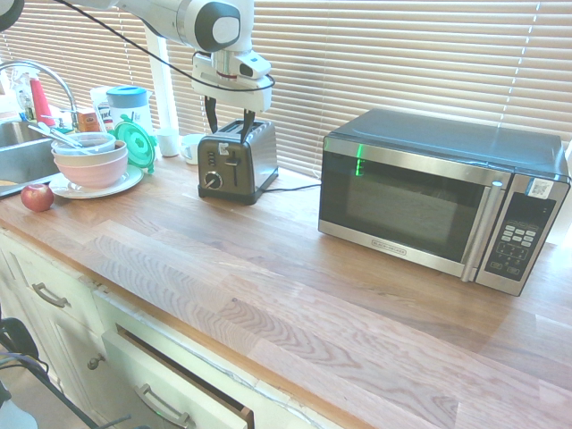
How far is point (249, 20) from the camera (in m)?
0.702
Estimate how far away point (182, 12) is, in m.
0.620
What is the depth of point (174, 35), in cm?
66.3
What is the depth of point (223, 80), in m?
0.796
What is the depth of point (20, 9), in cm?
34.7
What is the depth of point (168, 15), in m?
0.639
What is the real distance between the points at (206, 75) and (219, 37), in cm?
17.5
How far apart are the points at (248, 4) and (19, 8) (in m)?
0.436
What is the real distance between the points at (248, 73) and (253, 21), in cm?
10.0
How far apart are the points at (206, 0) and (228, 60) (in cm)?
13.4
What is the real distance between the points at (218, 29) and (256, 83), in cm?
13.9
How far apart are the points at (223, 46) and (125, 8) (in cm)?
17.4
